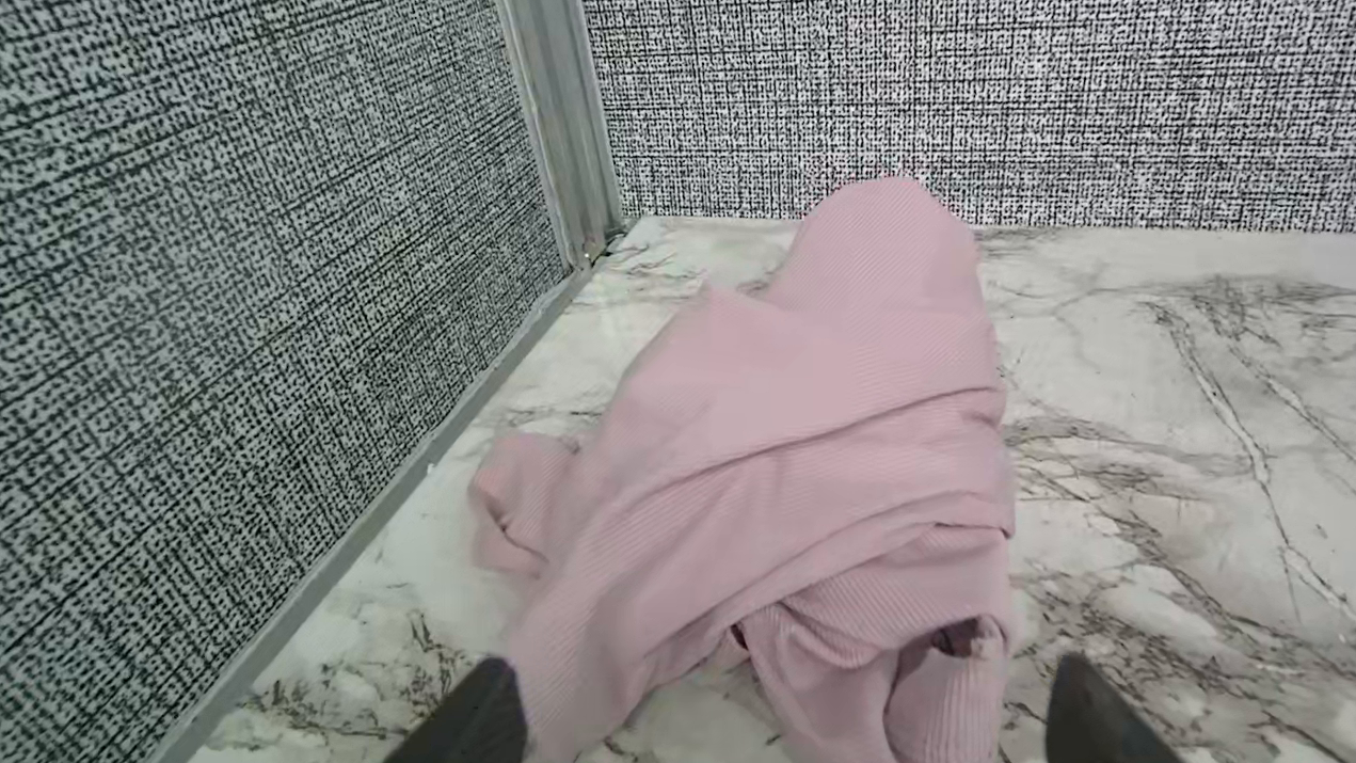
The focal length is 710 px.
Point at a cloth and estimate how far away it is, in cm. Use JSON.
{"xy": [785, 476], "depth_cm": 22.1}
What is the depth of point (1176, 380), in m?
0.330
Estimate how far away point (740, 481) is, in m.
0.218
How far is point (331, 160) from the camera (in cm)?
35.6
